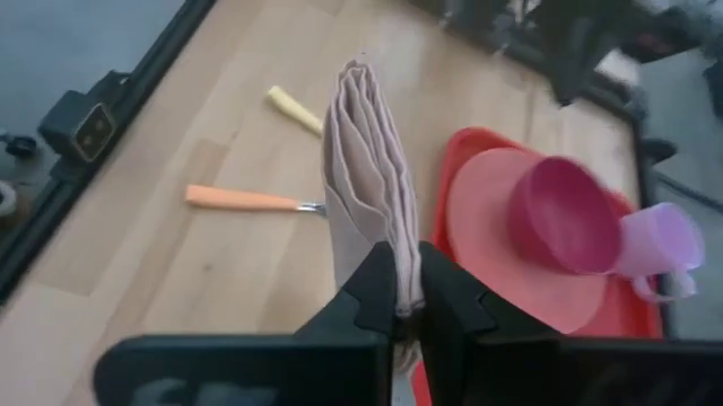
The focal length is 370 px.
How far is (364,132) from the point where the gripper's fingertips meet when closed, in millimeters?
45

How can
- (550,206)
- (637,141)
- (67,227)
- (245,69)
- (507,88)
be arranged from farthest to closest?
1. (637,141)
2. (507,88)
3. (550,206)
4. (245,69)
5. (67,227)

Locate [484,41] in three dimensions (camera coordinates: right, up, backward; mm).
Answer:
(204, 266, -600)

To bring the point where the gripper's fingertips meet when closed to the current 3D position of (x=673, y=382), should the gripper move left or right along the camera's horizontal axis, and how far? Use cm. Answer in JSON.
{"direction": "right", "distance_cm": 2.0}

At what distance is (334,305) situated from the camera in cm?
6.8

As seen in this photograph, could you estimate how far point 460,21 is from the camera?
58.5 centimetres

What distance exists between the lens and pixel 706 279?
2.013 metres

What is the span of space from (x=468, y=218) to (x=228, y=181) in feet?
0.934

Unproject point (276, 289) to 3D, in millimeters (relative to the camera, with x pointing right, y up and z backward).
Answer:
(-81, -83, -353)

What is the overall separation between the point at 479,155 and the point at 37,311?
18.88 inches

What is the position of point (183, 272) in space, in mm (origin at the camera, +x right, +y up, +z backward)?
(-159, -62, -329)

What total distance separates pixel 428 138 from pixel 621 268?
320mm

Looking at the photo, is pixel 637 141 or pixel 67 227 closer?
pixel 67 227

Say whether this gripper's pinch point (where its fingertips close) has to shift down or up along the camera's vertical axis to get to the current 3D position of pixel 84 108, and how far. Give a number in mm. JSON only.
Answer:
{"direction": "up", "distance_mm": 94}

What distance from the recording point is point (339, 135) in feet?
0.416

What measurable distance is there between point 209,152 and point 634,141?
723 millimetres

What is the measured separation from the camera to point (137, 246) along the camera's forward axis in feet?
1.057

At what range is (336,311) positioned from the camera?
0.216ft

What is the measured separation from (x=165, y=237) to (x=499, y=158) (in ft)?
1.366

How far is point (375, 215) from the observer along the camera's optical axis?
4.42 inches

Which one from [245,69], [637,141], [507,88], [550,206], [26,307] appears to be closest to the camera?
[26,307]

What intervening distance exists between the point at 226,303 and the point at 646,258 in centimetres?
50.3

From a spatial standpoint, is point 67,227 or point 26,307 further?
point 67,227

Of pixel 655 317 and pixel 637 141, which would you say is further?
pixel 637 141

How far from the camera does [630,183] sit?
2.061 feet

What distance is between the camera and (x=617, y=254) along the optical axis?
0.432 metres

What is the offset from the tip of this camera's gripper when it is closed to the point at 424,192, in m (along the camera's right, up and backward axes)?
(0.070, 0.032, -0.351)
